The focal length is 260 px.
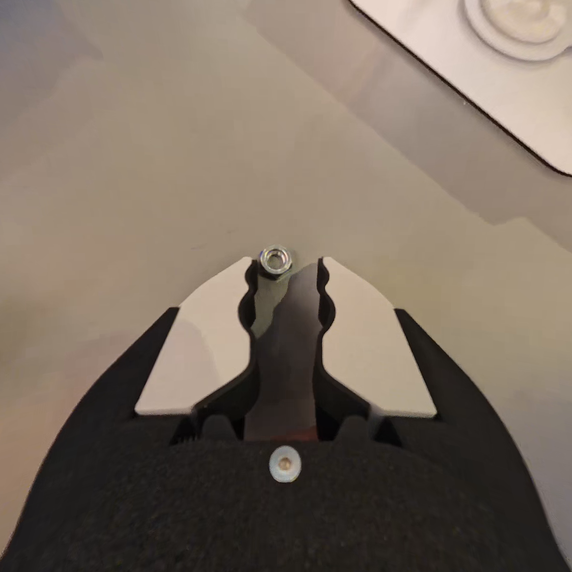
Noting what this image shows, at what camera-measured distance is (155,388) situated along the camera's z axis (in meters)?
0.068

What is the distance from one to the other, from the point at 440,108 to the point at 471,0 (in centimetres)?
8.7

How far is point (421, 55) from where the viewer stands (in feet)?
0.576

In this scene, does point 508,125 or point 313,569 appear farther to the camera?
point 508,125

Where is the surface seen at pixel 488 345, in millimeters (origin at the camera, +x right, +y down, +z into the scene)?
(115, 33, 151)

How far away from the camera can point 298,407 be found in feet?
0.449

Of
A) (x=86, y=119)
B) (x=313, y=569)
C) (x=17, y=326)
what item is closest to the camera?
(x=313, y=569)

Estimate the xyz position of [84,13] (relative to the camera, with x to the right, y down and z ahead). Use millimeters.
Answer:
(-125, -170, 162)

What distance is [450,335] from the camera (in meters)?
0.150

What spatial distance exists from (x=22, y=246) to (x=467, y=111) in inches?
11.03

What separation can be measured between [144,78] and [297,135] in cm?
9.9

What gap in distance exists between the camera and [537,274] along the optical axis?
161 millimetres

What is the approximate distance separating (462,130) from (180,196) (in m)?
0.187

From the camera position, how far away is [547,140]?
17.3 centimetres

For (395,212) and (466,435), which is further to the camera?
(395,212)

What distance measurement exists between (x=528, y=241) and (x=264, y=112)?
0.603ft

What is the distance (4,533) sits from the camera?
0.118 m

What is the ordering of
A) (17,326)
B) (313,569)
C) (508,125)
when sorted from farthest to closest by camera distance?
(508,125) → (17,326) → (313,569)

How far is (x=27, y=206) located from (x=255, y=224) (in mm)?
121

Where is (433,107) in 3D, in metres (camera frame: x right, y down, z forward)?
(0.099, -0.121, 0.175)

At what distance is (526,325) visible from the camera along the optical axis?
0.155 m

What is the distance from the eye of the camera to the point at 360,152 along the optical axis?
6.47 inches

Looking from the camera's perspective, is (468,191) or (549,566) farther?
(468,191)
